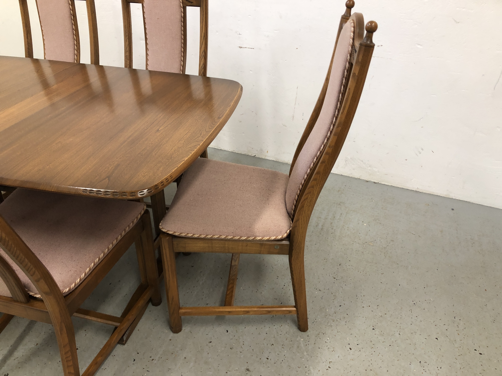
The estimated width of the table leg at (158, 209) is 0.2ft.
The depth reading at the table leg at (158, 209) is 5.7ft.
